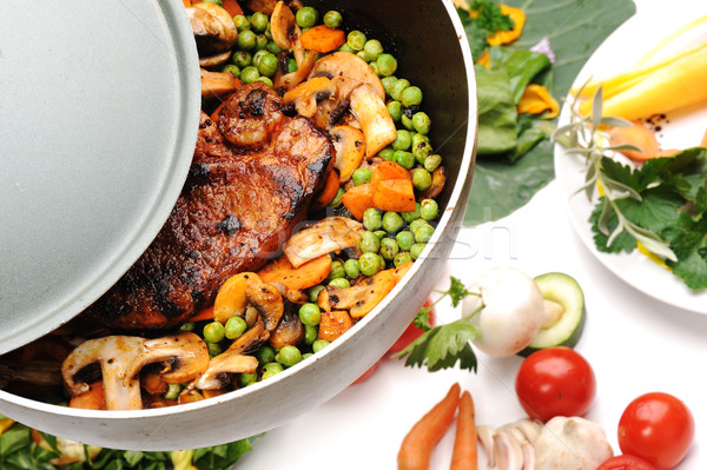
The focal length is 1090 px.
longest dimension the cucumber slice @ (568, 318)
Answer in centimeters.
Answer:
Roughly 4.5 cm.
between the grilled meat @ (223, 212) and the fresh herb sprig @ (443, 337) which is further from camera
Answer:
The fresh herb sprig.
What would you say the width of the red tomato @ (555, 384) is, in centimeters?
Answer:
Roughly 4.7 cm.
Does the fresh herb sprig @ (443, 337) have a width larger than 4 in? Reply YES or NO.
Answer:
NO.
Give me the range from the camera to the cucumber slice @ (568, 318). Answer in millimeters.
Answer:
Roughly 664 mm.
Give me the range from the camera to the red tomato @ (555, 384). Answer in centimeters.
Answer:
Roughly 62.9 cm.
